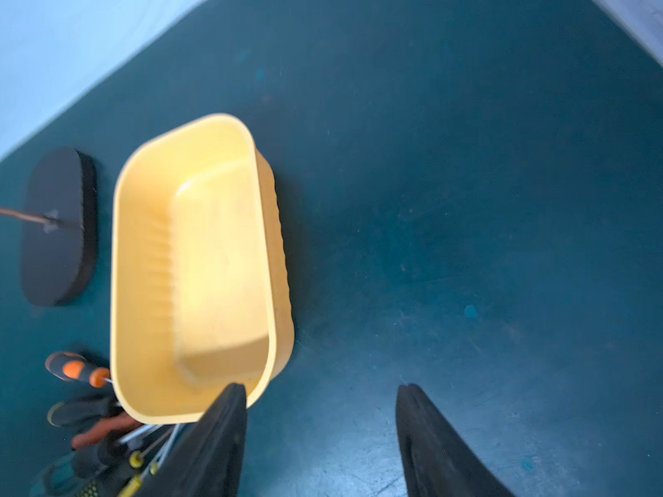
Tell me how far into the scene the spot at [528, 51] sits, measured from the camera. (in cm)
27.8 cm

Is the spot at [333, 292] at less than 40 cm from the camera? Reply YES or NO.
YES

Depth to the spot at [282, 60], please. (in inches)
13.4 in

